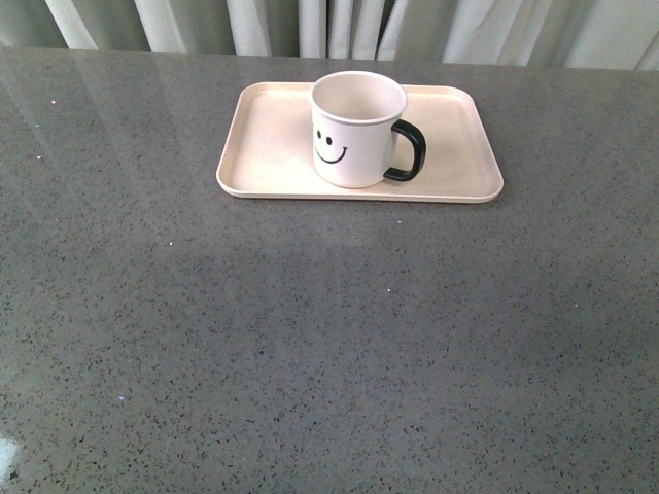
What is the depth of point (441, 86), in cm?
56.7
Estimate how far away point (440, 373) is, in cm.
31.4
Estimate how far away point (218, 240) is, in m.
0.39
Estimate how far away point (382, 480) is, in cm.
26.6
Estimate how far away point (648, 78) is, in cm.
61.2
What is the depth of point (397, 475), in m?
0.27
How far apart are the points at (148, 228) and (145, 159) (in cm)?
11.3
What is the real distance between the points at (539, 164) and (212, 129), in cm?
40.5
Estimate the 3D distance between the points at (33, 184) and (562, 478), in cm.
55.8
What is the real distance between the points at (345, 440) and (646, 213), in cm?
39.9
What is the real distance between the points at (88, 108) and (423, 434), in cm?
56.3
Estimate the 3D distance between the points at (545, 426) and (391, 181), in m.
0.27
